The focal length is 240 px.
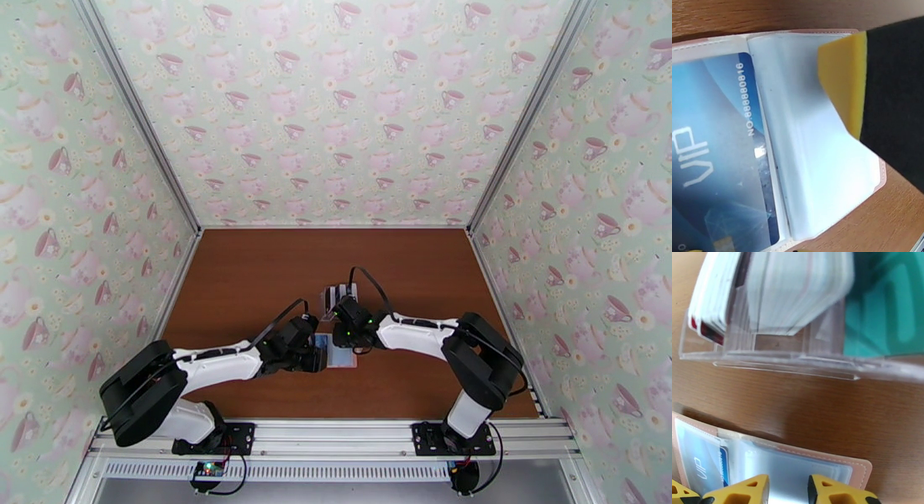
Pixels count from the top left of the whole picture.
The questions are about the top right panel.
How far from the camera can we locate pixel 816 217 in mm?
104

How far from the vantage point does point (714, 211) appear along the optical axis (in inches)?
3.25

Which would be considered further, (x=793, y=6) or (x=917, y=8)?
(x=917, y=8)

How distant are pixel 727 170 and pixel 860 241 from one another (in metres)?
0.12

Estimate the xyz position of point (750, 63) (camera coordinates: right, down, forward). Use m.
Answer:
(-0.018, -0.024, 0.090)

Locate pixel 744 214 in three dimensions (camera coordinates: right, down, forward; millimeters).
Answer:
(-21, 35, 90)

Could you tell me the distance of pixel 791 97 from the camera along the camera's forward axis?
0.10 m

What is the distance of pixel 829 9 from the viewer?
0.13 metres

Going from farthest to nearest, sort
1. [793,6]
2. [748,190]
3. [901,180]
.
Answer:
1. [901,180]
2. [793,6]
3. [748,190]

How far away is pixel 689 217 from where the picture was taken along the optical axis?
0.253 ft

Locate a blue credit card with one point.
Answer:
(688, 157)

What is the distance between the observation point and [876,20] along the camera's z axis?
0.529ft

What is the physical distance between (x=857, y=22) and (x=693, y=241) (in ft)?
0.50

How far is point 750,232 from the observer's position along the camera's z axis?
9.2 cm

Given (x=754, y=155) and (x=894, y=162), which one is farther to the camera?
(x=754, y=155)

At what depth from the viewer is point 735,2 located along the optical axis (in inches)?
3.67

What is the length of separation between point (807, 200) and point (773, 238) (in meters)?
0.02

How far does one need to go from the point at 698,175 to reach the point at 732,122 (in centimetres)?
2.3
